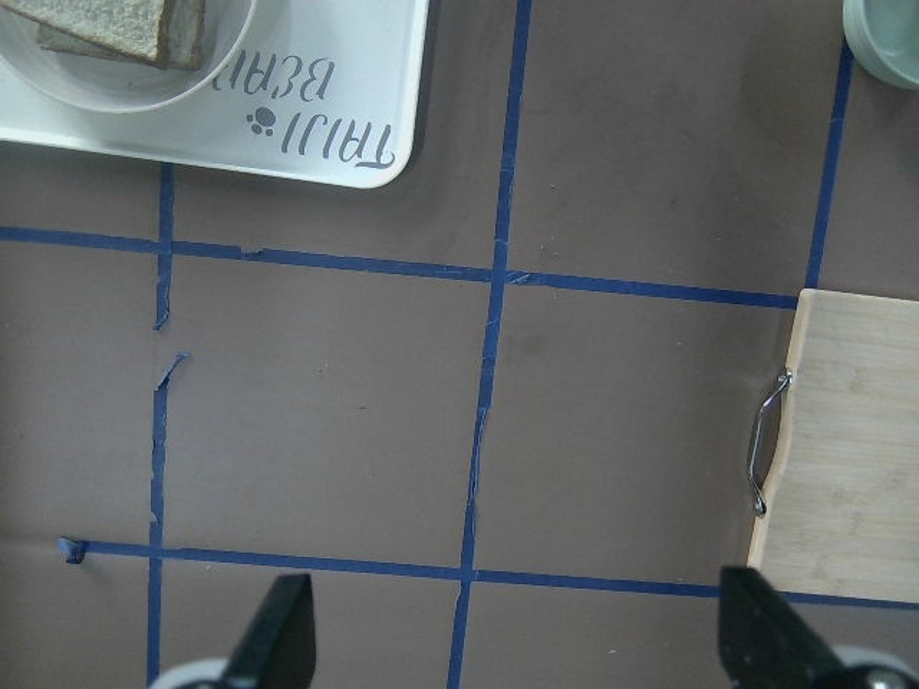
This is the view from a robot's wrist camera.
(1) how far forward must the claw go to be level with the bread located at 129,27
Give it in cm. A rough figure will do.
Solution: 29
(2) Should you shift left or right to be lined up with the bread located at 129,27?
Solution: left
(3) by how far is the bread located at 129,27 above or below the gripper axis in the wrist cam image
Give it in cm. A rough figure will do.
Solution: 24 up
